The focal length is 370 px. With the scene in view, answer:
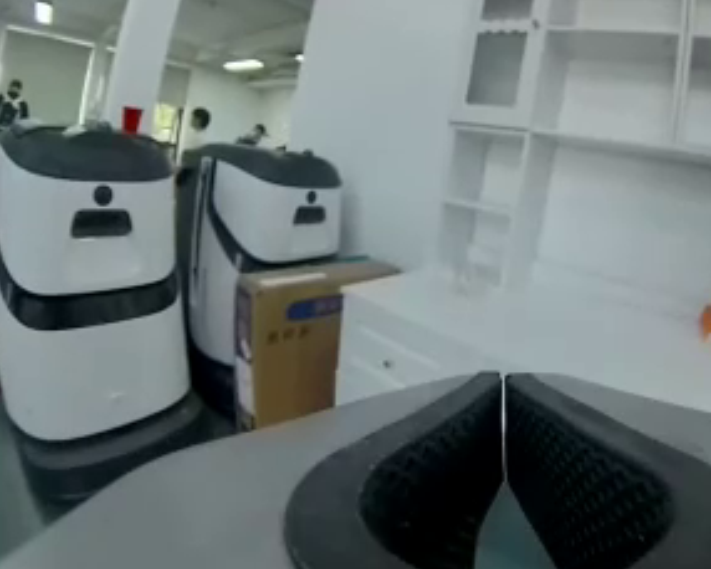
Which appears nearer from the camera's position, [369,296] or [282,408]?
[369,296]

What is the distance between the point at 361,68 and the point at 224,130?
4.768 metres

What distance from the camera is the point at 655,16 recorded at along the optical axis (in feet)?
2.333

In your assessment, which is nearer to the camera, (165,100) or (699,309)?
(699,309)

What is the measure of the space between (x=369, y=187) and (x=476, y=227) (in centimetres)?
60.0

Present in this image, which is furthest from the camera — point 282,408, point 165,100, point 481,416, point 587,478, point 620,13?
point 165,100

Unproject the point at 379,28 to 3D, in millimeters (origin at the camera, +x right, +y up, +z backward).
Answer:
(40, 1221, -1581)

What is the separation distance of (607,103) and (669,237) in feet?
1.598

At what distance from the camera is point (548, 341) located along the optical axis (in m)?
0.788

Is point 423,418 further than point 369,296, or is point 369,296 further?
point 369,296

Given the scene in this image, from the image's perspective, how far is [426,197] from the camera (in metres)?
1.507

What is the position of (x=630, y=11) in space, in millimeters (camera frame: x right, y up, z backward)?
(831, 871, -765)

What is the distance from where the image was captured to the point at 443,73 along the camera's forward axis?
52.81 inches

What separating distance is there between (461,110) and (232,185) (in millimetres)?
894

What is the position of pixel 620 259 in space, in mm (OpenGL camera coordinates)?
(815, 45, -985)

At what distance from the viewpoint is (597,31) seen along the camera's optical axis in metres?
0.703

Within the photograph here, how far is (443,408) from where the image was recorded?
9.5 cm

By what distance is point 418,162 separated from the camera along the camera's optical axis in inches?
59.41

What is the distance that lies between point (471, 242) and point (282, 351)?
76.5 cm

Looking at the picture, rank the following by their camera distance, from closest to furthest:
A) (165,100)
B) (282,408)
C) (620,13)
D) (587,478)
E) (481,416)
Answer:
1. (587,478)
2. (481,416)
3. (620,13)
4. (282,408)
5. (165,100)

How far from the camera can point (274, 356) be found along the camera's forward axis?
1282mm

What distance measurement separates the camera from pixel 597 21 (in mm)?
852

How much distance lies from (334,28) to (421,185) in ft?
3.677
